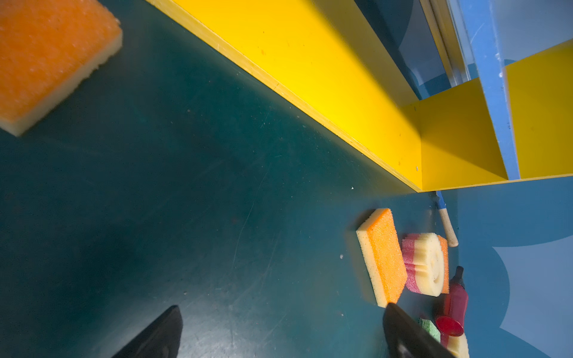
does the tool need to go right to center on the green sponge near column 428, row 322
Yes
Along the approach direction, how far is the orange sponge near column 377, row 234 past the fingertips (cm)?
15.5 centimetres
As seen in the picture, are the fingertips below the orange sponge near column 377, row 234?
Yes
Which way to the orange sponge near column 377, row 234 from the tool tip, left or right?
Right
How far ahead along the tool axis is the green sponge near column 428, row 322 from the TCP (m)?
0.175 metres
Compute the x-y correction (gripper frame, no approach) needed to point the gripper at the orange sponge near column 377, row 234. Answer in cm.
Right: 12.9 centimetres; down: 7.0 centimetres
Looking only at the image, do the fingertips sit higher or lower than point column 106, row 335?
Higher
